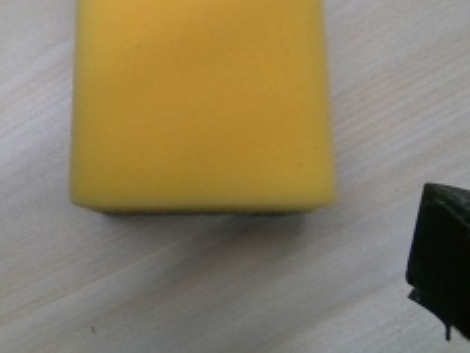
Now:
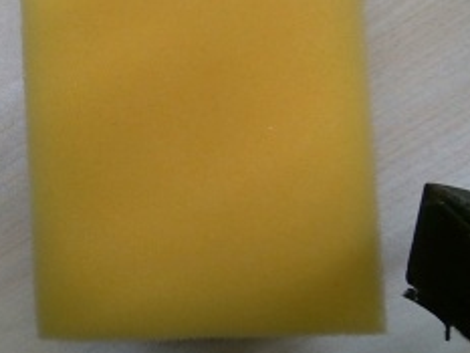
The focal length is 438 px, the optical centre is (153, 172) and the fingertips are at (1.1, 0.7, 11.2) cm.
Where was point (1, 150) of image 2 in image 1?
[48, 94]
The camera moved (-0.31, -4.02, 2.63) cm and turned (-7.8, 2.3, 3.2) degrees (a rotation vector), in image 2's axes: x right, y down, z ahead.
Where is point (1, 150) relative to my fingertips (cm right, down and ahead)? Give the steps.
In image 1: (48, 94)
Lens distortion: small
Corrected for the turn = (48, 94) rotated by (7.8, -2.3, -3.2) degrees = (19, 36)
Parallax in y = 36 - 150 = -114 px
Pixels from centre = 36 - 172 = -136 px
Depth = (focal length * move down - pixels from centre * move ahead) / parallax = (438 * (-4.02) - (-136) * 2.63) / (-114) = (-1760.76 - (-357.68)) / (-114) = -1403.08 / (-114) = 12.3 cm
Right of the camera = (x - centre x) * depth / focal length = (1 - 153) * 12.3 / 438 = -4.3 cm
Down from the camera = (y - centre y) * depth / focal length = (150 - 172) * 12.3 / 438 = -0.6 cm
Offset = (right, down, depth) - fingertips = (-4.3, -0.6, 12.3) - (1.1, 0.7, 11.2) = (-5.4, -1.3, 1.1) cm
Between the fingers? no
